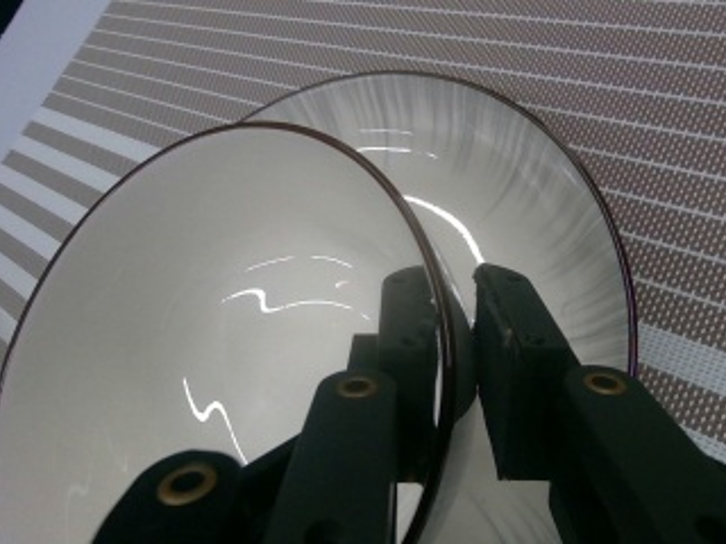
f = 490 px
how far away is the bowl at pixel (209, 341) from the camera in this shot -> 17.7 centimetres
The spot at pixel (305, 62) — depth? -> 24.0 centimetres
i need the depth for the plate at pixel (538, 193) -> 14.1 centimetres
